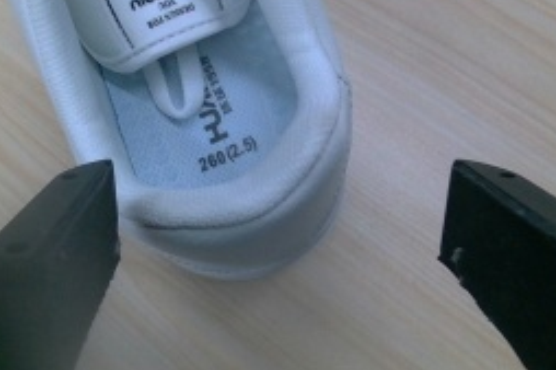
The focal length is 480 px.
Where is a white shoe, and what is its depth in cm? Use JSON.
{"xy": [178, 33], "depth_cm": 15.2}
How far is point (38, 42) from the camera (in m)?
0.12
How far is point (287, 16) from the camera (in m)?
0.13
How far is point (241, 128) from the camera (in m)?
0.17
